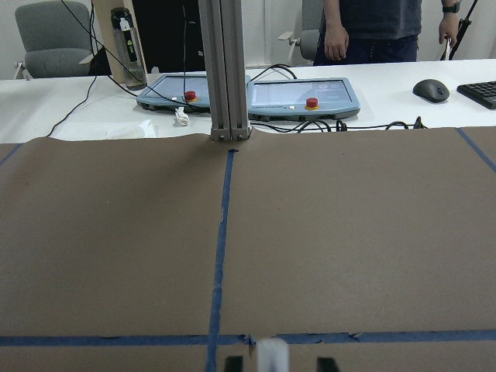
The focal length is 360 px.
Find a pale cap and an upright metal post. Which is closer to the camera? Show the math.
Pale cap: pixel (273, 355), depth ≈ 32.1 cm
Upright metal post: pixel (225, 69), depth ≈ 55.8 cm
Depths: 32.1 < 55.8
Closer to the camera: pale cap
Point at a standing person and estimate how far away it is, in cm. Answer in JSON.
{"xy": [380, 28], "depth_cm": 139.4}
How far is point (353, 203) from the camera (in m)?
0.487
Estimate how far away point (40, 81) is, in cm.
128.3
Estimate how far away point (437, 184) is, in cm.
51.1
